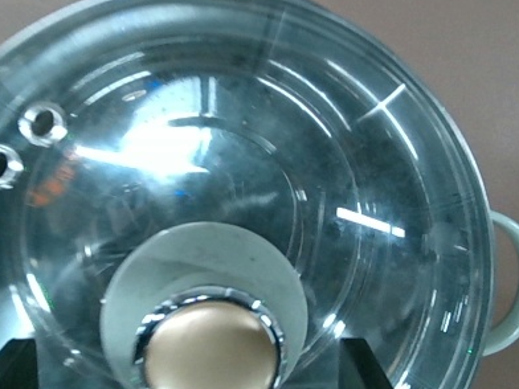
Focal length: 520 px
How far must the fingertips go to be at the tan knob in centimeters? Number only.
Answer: 1.7
